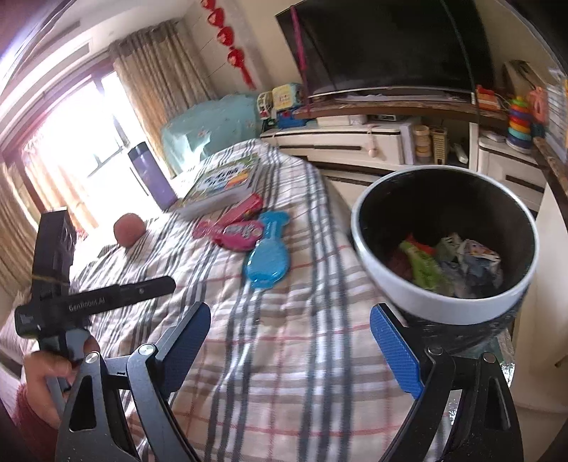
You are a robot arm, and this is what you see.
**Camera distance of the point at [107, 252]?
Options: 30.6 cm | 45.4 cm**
45.4 cm

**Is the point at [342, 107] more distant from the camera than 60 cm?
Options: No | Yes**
Yes

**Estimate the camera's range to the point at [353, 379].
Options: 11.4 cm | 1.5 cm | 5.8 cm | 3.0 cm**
11.4 cm

